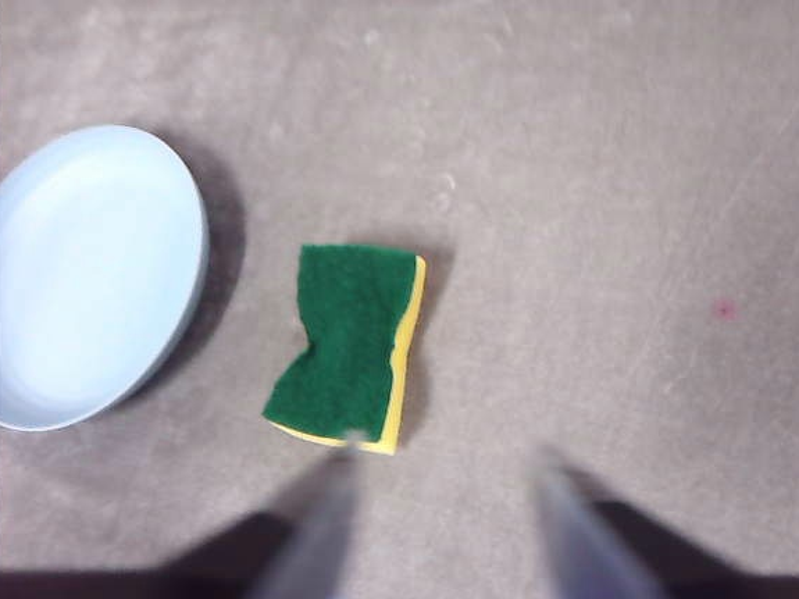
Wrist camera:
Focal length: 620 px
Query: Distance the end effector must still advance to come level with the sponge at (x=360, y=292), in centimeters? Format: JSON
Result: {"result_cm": 19.9}
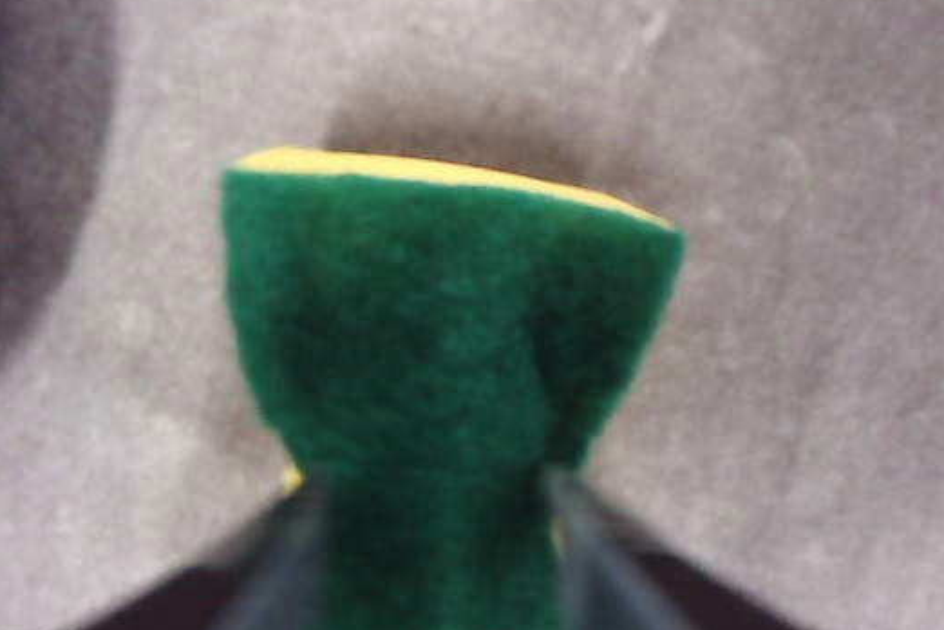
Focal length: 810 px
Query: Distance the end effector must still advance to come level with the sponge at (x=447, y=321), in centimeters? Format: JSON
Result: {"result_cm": 2.1}
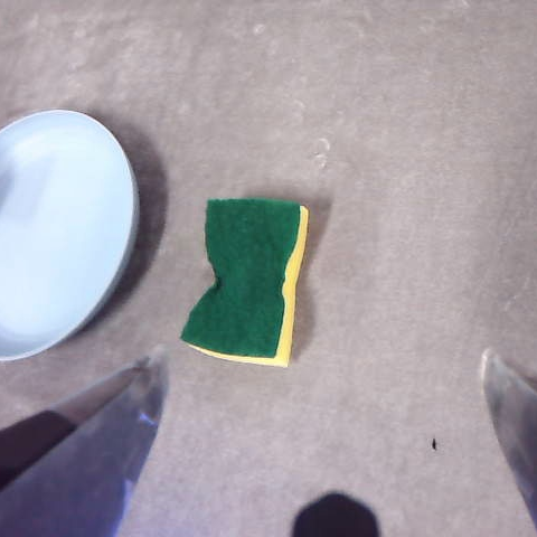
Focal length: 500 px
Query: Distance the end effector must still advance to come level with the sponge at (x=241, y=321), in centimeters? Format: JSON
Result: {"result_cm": 17.1}
